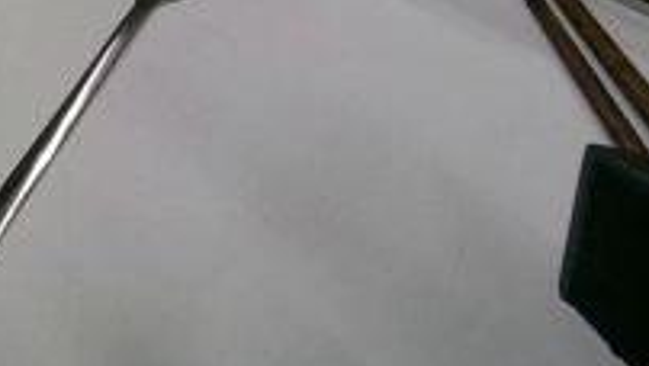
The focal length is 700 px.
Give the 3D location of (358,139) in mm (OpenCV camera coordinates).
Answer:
(8, -11, 175)

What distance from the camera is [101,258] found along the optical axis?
0.15 m

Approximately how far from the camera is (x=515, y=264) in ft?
0.51

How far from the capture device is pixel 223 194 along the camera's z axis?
165mm

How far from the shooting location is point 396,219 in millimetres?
161

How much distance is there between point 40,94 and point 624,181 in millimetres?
149

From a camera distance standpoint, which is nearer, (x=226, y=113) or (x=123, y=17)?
(x=226, y=113)

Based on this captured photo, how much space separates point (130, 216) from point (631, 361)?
10.7cm

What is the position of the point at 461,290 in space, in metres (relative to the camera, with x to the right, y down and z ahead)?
(0.027, 0.021, 0.152)

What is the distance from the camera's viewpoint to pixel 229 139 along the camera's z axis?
0.17 metres

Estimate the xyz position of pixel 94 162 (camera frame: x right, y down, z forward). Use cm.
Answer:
(-5.8, -0.5, 17.0)

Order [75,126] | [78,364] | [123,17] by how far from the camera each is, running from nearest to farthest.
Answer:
1. [78,364]
2. [75,126]
3. [123,17]

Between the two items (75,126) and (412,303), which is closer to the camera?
(412,303)

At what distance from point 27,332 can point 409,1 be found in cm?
13.6

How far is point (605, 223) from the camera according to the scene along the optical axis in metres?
0.09

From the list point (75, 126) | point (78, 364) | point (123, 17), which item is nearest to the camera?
point (78, 364)

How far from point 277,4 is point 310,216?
0.07m

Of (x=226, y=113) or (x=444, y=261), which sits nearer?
(x=444, y=261)

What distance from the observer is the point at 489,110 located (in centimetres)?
18.1

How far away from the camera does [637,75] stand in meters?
0.18

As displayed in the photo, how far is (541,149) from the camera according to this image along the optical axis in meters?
0.17

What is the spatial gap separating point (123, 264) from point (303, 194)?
0.04m
